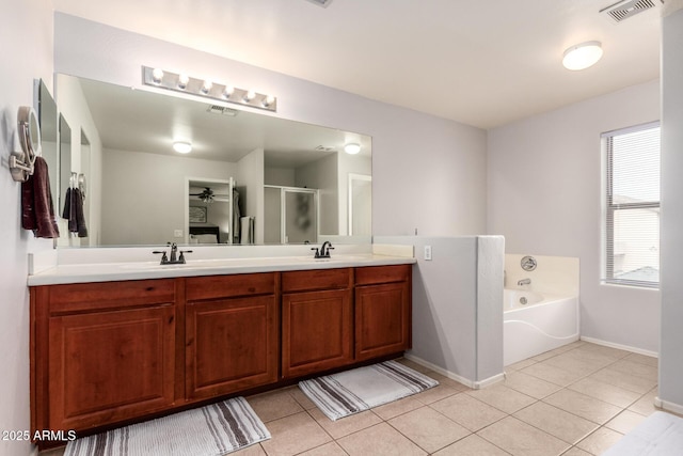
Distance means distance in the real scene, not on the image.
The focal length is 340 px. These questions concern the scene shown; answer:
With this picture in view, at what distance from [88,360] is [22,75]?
1.34m

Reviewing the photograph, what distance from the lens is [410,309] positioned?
9.50 feet

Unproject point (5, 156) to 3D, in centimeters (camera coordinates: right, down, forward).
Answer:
(-126, -27, 127)

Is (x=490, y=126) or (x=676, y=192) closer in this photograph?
(x=676, y=192)

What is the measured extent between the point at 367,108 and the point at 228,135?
4.71 feet

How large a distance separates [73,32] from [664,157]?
12.5 ft

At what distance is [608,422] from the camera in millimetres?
1950

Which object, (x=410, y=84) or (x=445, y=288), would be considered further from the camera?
(x=410, y=84)

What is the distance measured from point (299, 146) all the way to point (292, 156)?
4.3 inches

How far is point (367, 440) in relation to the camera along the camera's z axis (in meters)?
1.78

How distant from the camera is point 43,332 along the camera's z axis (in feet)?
5.21

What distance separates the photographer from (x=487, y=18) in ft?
7.17

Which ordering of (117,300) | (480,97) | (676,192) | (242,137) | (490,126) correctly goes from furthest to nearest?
(490,126) → (480,97) → (242,137) → (676,192) → (117,300)

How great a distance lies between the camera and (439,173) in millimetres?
3973

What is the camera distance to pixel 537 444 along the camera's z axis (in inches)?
68.7

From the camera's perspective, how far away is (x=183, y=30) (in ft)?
7.54

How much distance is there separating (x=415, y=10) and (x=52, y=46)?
2226mm

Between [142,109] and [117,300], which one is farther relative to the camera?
[142,109]

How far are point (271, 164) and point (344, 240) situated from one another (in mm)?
970

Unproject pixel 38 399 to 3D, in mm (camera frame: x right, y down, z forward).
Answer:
(-1402, 796, 1573)

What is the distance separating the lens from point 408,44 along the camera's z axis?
2.48 meters

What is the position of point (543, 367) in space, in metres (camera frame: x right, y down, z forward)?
(1.64, 1.14, 2.76)

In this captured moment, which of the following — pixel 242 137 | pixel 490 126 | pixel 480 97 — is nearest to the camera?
pixel 242 137
